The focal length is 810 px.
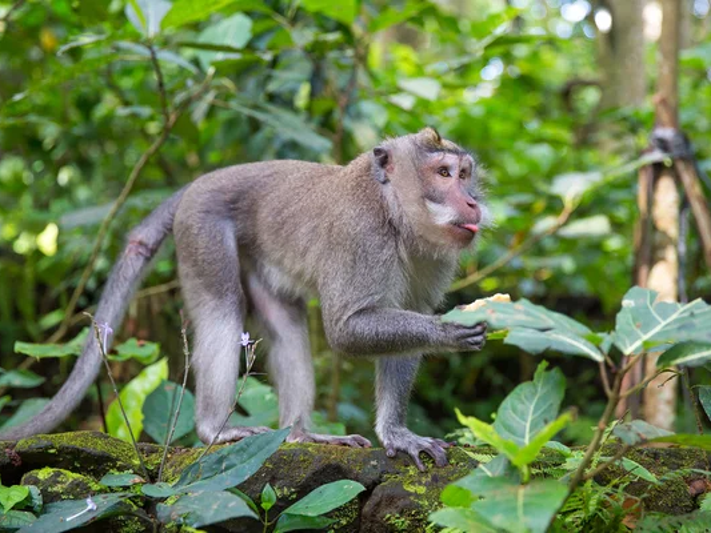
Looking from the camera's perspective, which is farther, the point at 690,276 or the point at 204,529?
the point at 690,276

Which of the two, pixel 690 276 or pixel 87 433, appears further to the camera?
pixel 690 276

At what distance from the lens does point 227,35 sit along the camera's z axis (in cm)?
507

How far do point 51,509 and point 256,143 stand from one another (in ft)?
12.3

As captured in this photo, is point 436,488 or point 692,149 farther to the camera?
point 692,149

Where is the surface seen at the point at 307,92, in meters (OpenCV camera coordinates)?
(-0.41, -1.50, 7.01)

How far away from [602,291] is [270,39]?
15.1 feet

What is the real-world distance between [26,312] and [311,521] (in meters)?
5.58

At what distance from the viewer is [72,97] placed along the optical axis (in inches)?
300

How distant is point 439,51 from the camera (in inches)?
477

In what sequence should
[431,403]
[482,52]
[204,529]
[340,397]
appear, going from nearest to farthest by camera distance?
[204,529] → [482,52] → [340,397] → [431,403]

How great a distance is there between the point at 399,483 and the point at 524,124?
19.5 feet

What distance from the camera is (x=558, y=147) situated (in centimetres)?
757

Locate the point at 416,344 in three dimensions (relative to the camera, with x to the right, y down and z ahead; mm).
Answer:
(284, 361, 3768)

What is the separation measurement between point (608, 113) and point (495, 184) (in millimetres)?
1596

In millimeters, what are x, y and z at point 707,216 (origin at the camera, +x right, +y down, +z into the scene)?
(2419, -344, 5584)

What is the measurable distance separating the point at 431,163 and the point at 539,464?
1.67 meters

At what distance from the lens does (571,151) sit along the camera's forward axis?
9.04 metres

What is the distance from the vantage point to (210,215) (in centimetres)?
461

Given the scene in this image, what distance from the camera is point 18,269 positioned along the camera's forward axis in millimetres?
7826

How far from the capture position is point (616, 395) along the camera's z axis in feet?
7.03

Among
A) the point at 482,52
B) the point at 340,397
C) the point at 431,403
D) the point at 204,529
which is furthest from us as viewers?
the point at 431,403

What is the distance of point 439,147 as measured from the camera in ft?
14.0
